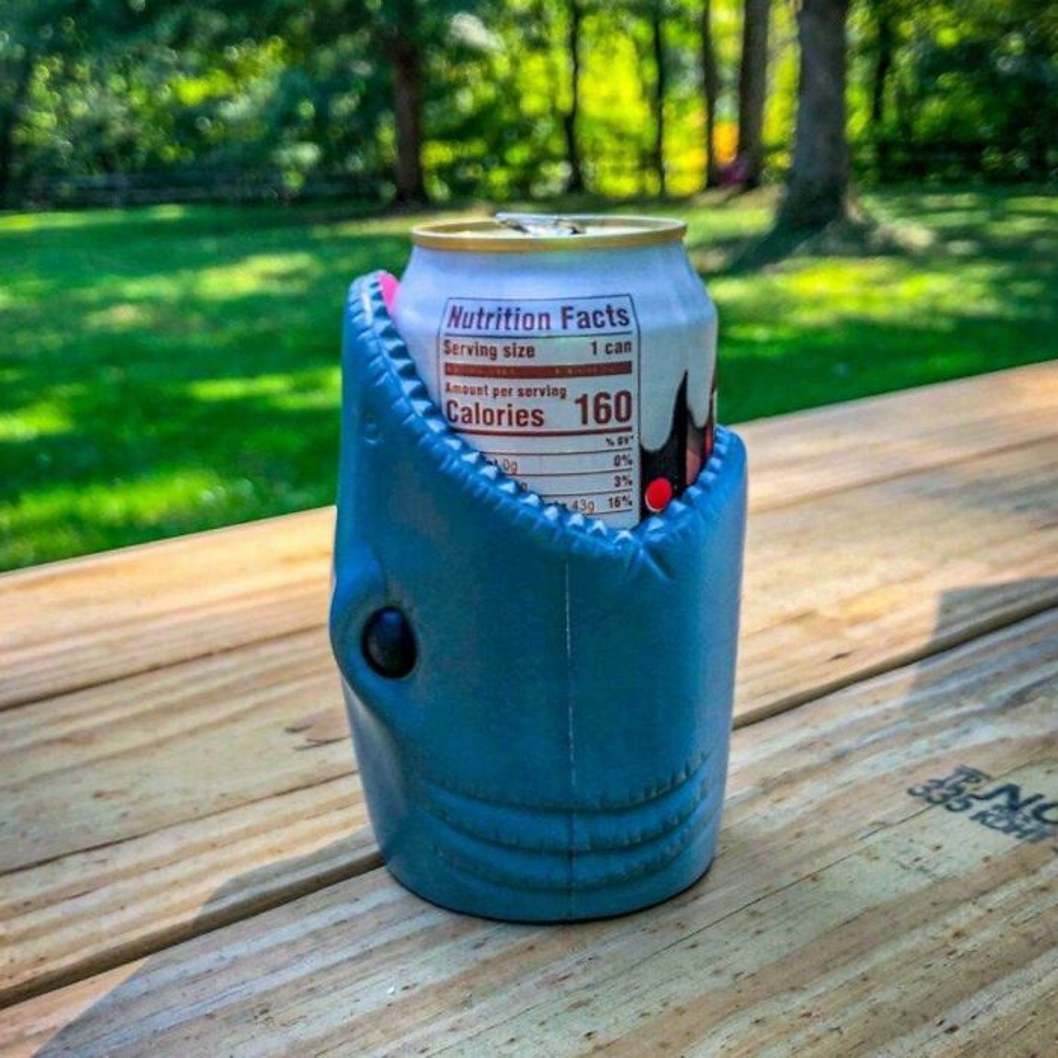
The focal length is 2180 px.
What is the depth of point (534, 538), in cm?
41.9
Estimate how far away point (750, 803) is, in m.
0.488
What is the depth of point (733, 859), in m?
0.466
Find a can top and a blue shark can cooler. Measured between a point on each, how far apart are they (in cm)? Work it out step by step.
Can top: pixel (547, 232), depth ≈ 44.1 cm
Blue shark can cooler: pixel (526, 659), depth ≈ 43.0 cm
Difference in the image plane ≈ 8.6 cm
Depth difference = 44.1 - 43.0 = 1.1 cm
Distance = √(difference in the image plane² + depth difference²) = √(8.6² + 1.1²) = 8.7 cm
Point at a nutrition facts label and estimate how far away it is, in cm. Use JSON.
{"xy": [549, 395], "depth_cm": 41.6}
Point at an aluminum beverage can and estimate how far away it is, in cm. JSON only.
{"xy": [569, 352], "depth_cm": 41.4}
